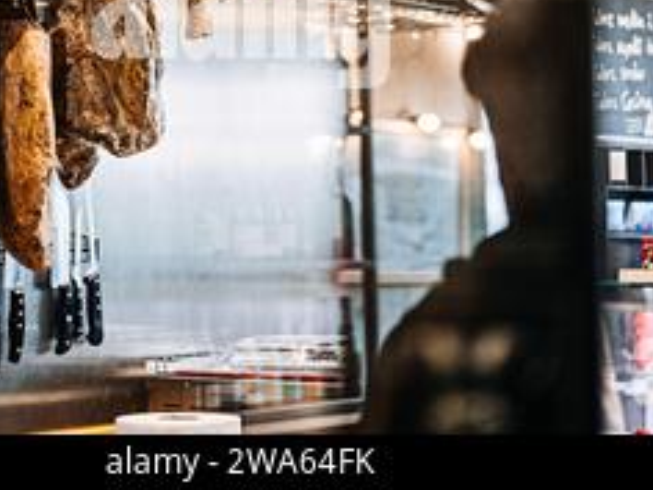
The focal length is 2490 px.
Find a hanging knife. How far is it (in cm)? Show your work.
Position in the image: (62, 269)
Edge pixels: (56, 184), (65, 352)
Size in the image = sqrt((65 - 56)^2 + (352 - 184)^2) = 168 px
Real size: about 27.6 cm
Depth = focal length * real size / size in the image = 2490 * 27.6 / 168 = 409.1 cm
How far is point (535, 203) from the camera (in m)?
2.99
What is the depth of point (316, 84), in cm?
436.4
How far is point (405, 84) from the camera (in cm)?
410.6
